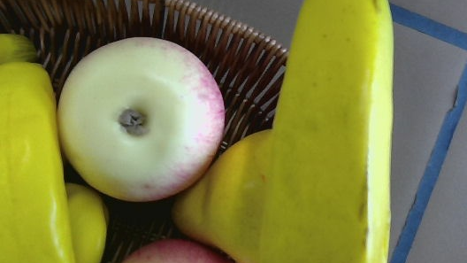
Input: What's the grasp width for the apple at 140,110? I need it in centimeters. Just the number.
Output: 7.2
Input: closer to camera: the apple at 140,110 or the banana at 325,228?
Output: banana
